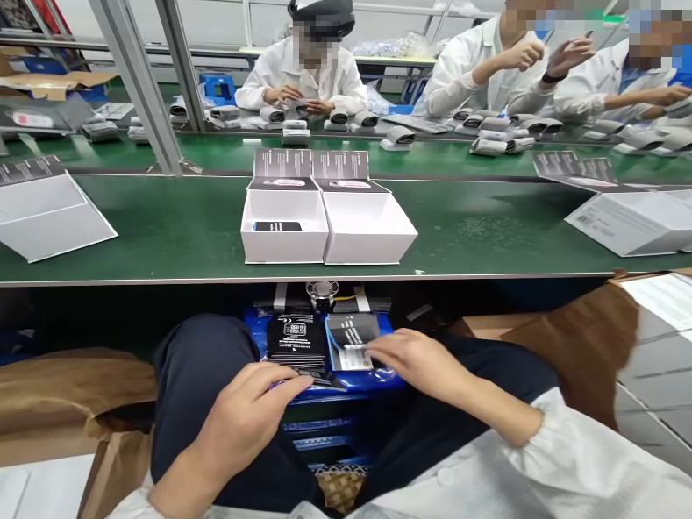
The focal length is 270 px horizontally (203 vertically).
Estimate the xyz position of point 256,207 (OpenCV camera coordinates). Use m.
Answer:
(-0.150, -0.117, 0.438)

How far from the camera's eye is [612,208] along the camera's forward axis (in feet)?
1.864

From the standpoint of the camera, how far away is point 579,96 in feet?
3.981

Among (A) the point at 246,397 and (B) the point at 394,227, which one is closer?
(A) the point at 246,397

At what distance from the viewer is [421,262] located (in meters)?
0.461

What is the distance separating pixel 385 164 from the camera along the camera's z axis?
32.70 inches

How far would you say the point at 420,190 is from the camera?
4.580 ft

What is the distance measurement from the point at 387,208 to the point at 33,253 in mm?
522

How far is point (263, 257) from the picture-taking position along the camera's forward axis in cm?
38.4

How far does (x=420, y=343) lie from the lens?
0.363 meters

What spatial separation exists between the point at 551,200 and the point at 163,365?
94.2 cm

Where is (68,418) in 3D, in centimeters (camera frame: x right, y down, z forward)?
(-37.0, 28.2, 32.8)

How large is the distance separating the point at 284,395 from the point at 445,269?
1.062 feet

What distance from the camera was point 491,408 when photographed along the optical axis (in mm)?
323

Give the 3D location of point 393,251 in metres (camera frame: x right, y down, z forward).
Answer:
(0.064, -0.017, 0.403)

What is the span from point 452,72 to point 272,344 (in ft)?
4.554

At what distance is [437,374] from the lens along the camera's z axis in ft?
1.112

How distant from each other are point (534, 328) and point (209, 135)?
102.5 cm

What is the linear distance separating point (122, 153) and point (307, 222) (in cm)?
63.1
